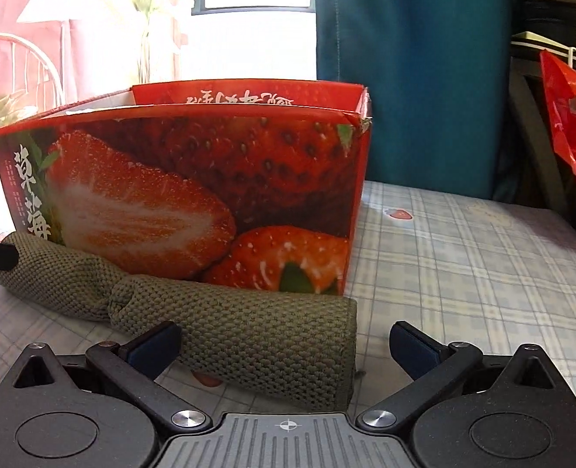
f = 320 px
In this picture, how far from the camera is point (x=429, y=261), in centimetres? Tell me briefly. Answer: From where the picture was taken, point (x=429, y=261) is about 26.2 centimeters away.
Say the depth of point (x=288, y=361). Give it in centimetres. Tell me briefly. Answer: The distance from the camera to point (x=288, y=361) is 13.2 centimeters.
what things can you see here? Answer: a strawberry box, a rolled greenish cloth, a checked table covering, a teal curtain
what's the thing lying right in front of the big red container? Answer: it's a rolled-up grey-green knitted-looking cloth.
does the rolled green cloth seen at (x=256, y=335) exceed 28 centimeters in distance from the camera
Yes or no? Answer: No
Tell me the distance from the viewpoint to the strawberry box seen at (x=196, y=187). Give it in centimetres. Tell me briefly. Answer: The range from the camera to the strawberry box seen at (x=196, y=187) is 16.0 centimeters.
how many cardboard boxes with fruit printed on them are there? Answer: just one
